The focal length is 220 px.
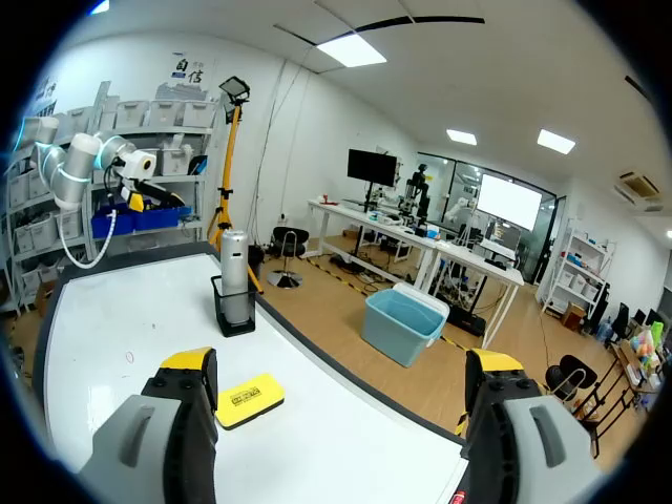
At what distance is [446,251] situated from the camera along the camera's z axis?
161.0 cm

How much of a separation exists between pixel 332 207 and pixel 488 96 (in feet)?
8.367

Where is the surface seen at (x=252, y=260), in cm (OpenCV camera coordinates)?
(-86.6, 3.7, 203.4)

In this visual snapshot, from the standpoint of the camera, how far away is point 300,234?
1.913 meters

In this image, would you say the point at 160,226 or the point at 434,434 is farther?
the point at 160,226

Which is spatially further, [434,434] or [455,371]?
[455,371]

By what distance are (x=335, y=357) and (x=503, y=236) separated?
1800mm

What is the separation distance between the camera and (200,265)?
1.960ft

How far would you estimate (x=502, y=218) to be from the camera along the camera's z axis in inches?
63.55

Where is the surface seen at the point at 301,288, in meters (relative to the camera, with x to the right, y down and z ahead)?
(-0.395, 0.310, 2.166)

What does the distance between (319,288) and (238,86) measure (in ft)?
6.515

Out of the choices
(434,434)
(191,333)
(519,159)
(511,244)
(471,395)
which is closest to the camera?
(471,395)

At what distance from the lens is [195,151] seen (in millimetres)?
1726

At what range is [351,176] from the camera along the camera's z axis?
262.0cm

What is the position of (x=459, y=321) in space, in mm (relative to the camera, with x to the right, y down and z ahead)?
(1188, 653, 1942)

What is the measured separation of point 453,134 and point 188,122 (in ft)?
15.090

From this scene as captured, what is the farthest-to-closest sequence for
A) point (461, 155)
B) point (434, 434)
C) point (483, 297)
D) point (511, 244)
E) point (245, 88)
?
point (461, 155) > point (483, 297) > point (511, 244) > point (245, 88) > point (434, 434)

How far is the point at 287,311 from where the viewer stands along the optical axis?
1769 millimetres

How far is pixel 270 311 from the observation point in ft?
1.611

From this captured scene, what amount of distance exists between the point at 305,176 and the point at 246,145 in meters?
1.068

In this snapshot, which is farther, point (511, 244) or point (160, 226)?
point (511, 244)

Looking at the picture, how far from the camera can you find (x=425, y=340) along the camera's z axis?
4.023 feet

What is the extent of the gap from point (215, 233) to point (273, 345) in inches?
78.97
